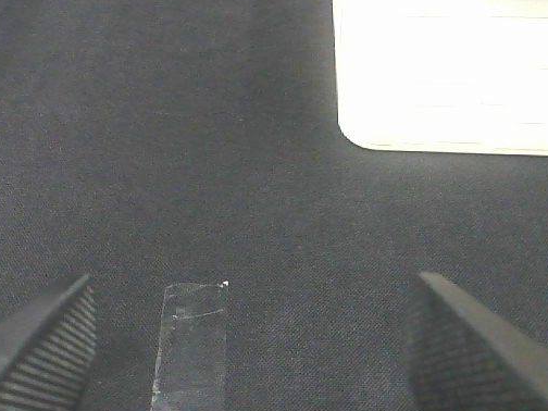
Query: From the camera's point of view, is pixel (186, 346) or pixel (215, 181) farther away?
Result: Pixel (215, 181).
Query: Can you tell me whether pixel (346, 89) or pixel (175, 336) is closer to the camera?
Result: Pixel (175, 336).
Query: Please tell me the depth of pixel (518, 227) as seen from the camera. Give it in cm.
Result: Around 41.1 centimeters.
Query: What's the z-distance of pixel (393, 251) from the camera, in cm?
Result: Around 39.8 centimeters.
Query: the depth at pixel (284, 228), in cm?
Result: Around 40.8 centimeters.
Query: Report the point-to-point distance between pixel (284, 228) and pixel (175, 336). Give it in cm.
Result: Around 11.0 centimeters.
